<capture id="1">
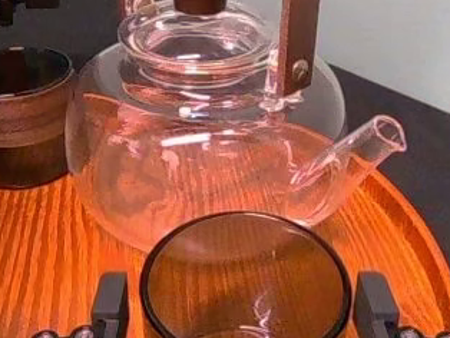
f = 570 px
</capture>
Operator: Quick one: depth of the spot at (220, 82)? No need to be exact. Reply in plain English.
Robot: The distance between the lens and the spot at (220, 82) is 0.24m.
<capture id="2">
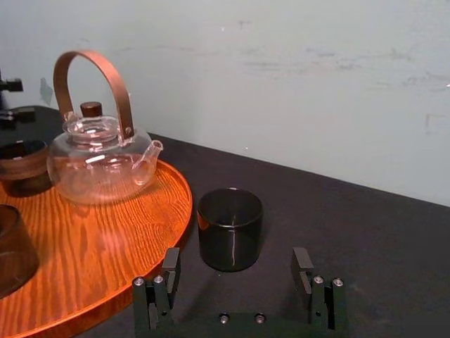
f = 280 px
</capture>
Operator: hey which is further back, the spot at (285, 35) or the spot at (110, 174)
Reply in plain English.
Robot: Of the pair the spot at (285, 35) and the spot at (110, 174), the one farther out is the spot at (285, 35).
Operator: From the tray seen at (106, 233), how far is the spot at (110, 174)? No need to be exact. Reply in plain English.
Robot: The spot at (110, 174) lies at a distance from the tray seen at (106, 233) of about 0.07m.
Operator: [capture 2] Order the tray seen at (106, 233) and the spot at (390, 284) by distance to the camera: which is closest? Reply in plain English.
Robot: Between the tray seen at (106, 233) and the spot at (390, 284), the one closer to the camera is the spot at (390, 284).
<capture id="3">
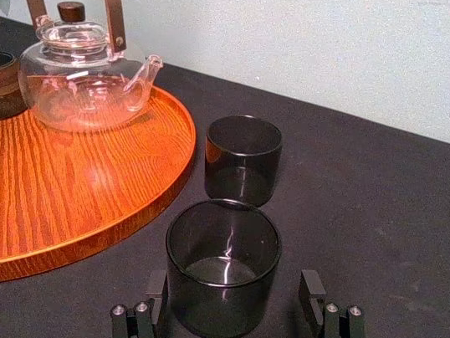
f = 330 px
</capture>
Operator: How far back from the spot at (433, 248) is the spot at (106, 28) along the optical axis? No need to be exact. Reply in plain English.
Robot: The range offset of the spot at (106, 28) beyond the spot at (433, 248) is 0.09m.
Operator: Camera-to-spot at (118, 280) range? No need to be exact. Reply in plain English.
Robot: The distance from the camera to the spot at (118, 280) is 0.22m.
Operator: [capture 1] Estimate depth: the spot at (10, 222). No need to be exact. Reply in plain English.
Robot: The distance between the lens and the spot at (10, 222) is 0.30m.
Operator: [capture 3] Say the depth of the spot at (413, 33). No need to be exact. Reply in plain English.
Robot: The camera sees the spot at (413, 33) at a depth of 0.38m.
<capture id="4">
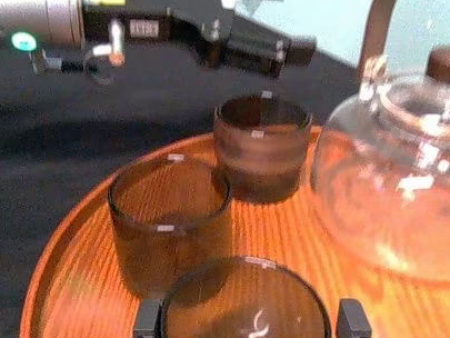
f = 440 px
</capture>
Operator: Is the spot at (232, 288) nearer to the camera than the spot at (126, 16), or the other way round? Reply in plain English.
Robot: Measured from the camera, the closer of the spot at (126, 16) and the spot at (232, 288) is the spot at (232, 288).
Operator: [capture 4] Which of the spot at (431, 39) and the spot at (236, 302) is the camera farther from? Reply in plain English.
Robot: Between the spot at (431, 39) and the spot at (236, 302), the object deeper in the scene is the spot at (431, 39).
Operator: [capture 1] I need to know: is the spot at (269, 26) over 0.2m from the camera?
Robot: yes
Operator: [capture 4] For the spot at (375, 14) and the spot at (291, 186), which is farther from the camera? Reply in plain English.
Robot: As for the spot at (375, 14) and the spot at (291, 186), the farther away is the spot at (291, 186).
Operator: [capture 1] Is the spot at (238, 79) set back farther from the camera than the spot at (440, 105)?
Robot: no
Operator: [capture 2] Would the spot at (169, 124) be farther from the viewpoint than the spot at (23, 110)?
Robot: yes
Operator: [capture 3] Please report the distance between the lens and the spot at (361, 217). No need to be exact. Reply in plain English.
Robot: Along the camera's viewing axis, the spot at (361, 217) is 0.29m out.
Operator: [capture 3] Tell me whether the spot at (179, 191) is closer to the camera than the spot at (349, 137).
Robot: yes
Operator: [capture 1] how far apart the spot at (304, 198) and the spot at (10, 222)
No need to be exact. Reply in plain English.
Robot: The spot at (304, 198) and the spot at (10, 222) sit about 0.16m from each other.
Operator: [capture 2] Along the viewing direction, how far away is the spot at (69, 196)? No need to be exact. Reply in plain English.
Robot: Measured from the camera, the spot at (69, 196) is 0.35m away.
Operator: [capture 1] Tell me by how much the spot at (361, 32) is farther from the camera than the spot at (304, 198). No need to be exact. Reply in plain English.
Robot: Compared with the spot at (304, 198), the spot at (361, 32) is farther from the lens by 0.21m.
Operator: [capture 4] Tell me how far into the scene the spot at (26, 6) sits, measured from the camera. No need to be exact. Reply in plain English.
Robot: The camera sees the spot at (26, 6) at a depth of 0.27m.
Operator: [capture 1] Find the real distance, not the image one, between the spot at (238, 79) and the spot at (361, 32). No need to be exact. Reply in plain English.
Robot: distance from the spot at (238, 79) to the spot at (361, 32) is roughly 0.24m
